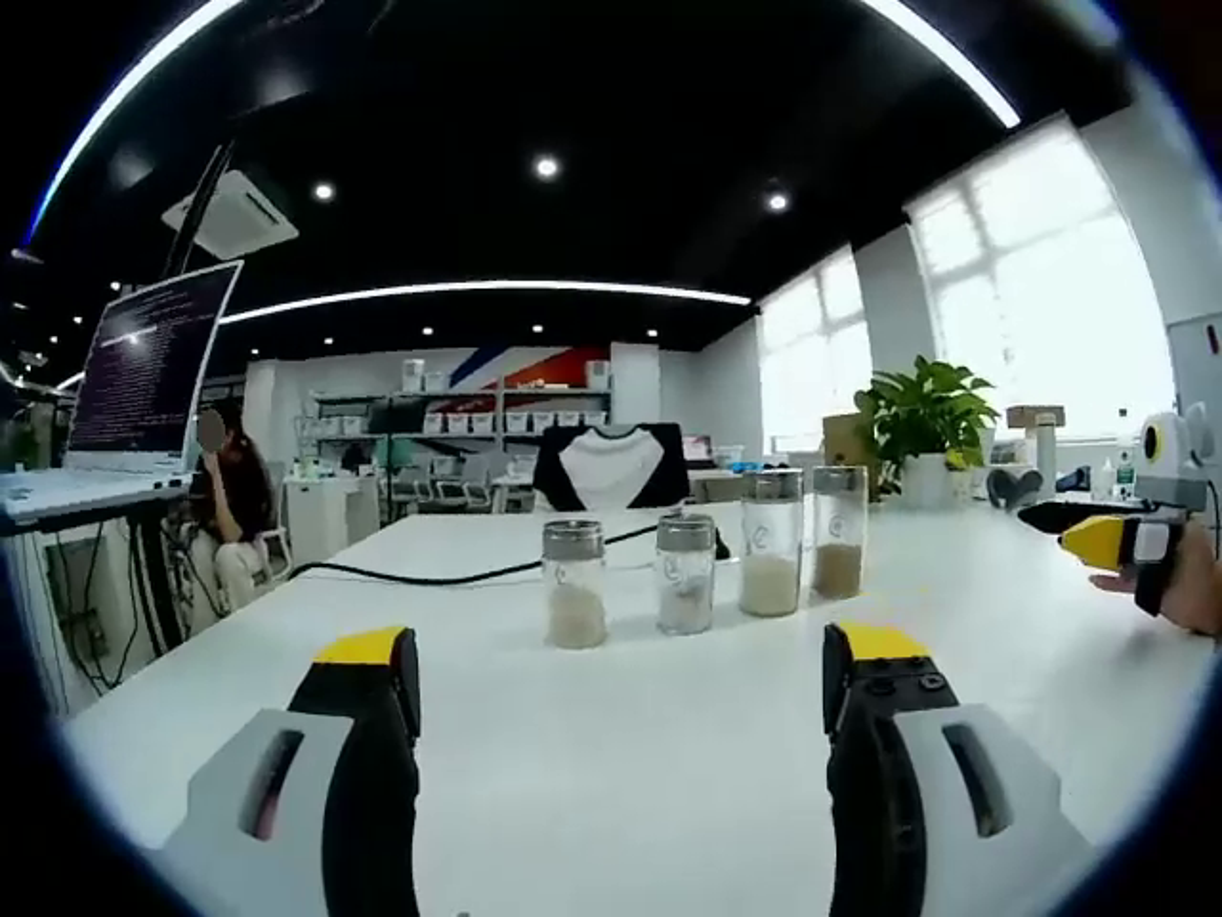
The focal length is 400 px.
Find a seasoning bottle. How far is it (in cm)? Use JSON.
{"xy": [569, 539], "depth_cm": 26.5}
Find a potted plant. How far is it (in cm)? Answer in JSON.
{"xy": [923, 419], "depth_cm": 75.1}
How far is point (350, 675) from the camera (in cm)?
6.8
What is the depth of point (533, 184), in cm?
247.0
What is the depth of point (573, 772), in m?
0.13
